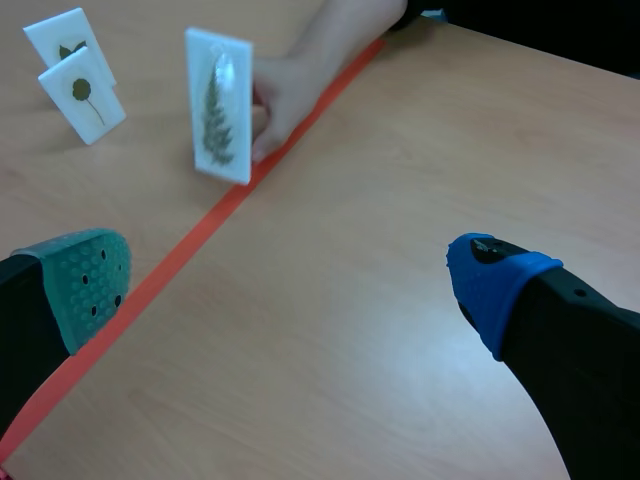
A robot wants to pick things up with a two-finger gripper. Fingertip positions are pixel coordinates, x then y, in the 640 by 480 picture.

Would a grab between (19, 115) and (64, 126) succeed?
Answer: No

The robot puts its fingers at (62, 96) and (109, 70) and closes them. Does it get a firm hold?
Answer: No

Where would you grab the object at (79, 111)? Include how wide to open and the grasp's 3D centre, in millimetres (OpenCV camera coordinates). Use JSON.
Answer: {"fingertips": [[46, 113], [111, 67]], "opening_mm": 85, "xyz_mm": [-250, -151, 392]}

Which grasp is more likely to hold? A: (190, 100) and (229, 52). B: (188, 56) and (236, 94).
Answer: A

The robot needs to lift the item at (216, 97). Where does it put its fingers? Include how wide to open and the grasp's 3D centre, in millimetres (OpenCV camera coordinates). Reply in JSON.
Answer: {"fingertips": [[171, 68], [274, 82]], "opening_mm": 89, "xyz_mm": [-85, -134, 320]}

